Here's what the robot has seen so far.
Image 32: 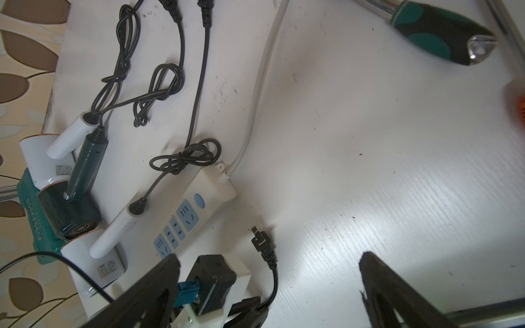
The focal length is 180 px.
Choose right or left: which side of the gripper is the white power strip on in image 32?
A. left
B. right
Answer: A
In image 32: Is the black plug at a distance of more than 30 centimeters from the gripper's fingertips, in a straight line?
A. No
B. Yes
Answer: A
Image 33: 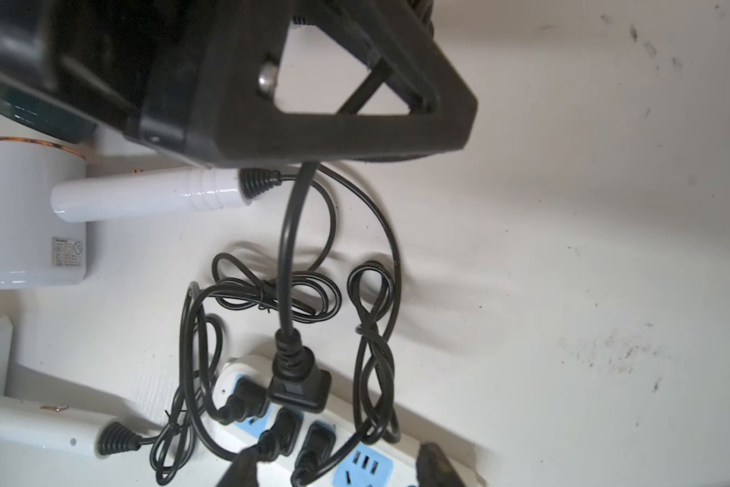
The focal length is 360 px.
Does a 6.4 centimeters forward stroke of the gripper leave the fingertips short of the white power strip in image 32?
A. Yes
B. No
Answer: A
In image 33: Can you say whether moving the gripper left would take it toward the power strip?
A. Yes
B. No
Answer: B
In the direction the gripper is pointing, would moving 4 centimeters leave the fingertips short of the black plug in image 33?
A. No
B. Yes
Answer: B
